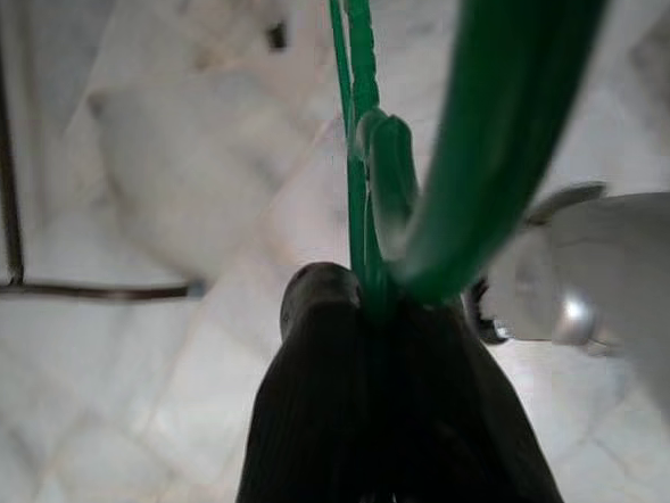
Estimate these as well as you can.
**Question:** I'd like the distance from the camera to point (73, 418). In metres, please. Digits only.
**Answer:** 0.809

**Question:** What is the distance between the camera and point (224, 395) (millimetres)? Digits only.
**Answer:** 739

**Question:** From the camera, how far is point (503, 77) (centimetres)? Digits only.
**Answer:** 7.8

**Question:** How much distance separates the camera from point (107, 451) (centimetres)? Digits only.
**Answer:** 80.7

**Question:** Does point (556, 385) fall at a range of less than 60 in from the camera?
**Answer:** yes

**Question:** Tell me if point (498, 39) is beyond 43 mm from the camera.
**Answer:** yes

